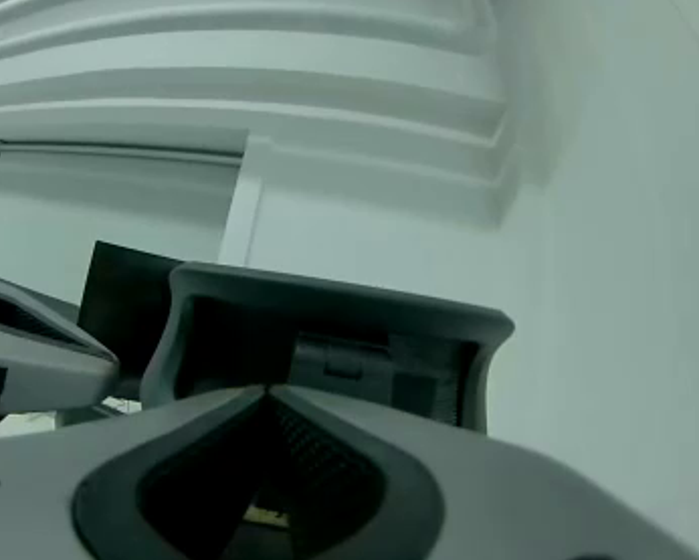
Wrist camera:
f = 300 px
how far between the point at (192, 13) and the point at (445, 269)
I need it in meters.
1.276
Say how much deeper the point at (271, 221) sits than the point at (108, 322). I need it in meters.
0.541
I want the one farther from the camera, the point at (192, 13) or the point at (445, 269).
point at (445, 269)
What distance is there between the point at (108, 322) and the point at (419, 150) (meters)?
1.246
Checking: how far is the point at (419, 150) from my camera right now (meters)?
1.221
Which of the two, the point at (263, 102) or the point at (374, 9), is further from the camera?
point at (263, 102)
